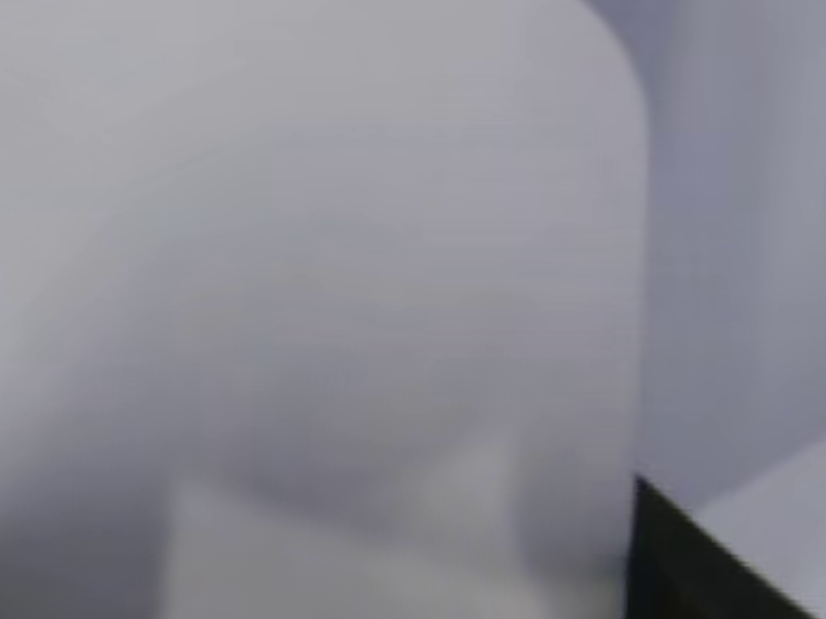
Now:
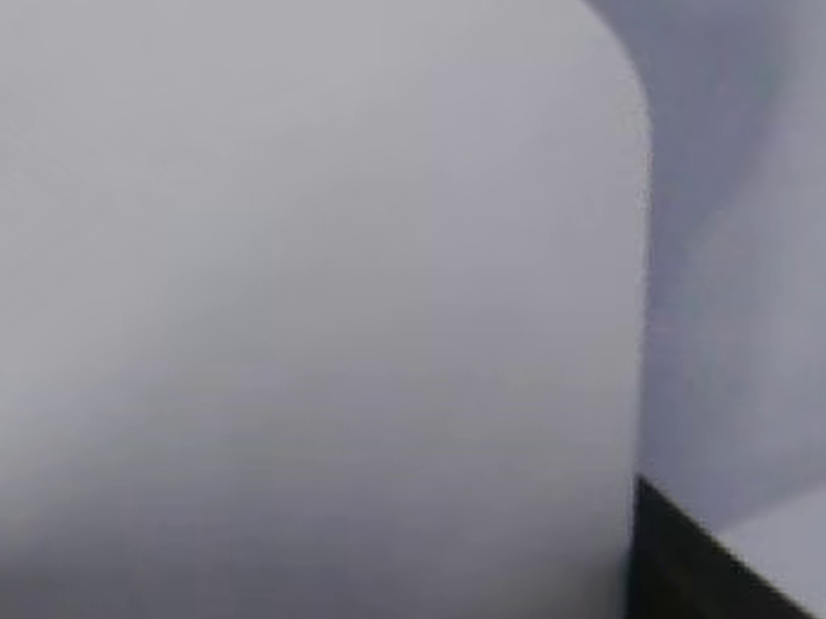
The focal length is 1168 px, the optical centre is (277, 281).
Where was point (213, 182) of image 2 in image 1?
out of view
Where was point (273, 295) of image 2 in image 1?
out of view
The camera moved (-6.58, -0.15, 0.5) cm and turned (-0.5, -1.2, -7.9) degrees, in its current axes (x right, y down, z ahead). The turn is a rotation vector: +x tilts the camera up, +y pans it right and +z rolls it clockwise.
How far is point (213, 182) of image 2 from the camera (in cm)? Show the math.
Match in image 1: out of view, so can't triangulate
Depth by eye: about 9.3 cm
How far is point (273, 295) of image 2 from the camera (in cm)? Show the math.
Match in image 1: out of view, so can't triangulate
Depth by eye: about 9.4 cm
